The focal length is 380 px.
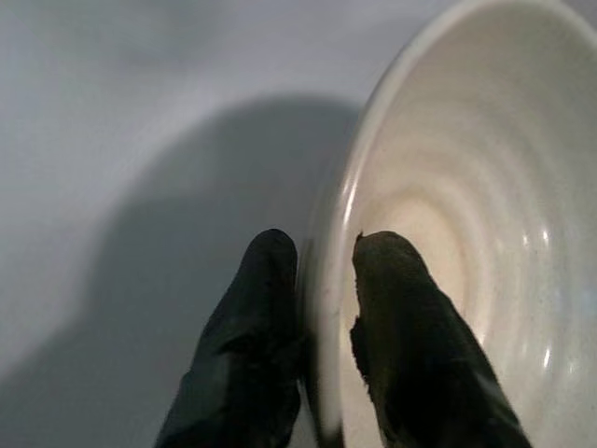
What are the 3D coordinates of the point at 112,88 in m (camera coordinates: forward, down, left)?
(0.111, -0.039, 0.055)

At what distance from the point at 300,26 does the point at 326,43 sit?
12 mm

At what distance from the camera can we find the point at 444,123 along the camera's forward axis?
0.430 feet

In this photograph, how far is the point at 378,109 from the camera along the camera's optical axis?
70 mm

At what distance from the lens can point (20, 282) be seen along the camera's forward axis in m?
0.097

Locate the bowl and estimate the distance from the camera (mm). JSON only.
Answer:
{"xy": [485, 187], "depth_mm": 151}

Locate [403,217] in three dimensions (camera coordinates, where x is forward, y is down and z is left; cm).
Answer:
(14.1, -0.1, -3.9)

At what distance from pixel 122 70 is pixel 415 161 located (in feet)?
0.327

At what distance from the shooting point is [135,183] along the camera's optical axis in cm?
11.3

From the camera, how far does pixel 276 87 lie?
13.6 centimetres

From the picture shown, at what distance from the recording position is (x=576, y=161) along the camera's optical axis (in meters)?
0.144

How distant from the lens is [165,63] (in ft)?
0.389

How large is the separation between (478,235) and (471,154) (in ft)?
0.122

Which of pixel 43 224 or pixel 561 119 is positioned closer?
pixel 43 224

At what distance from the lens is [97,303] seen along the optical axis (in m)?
0.104

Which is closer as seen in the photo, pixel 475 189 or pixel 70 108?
pixel 70 108

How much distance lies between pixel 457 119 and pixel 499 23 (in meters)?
0.040
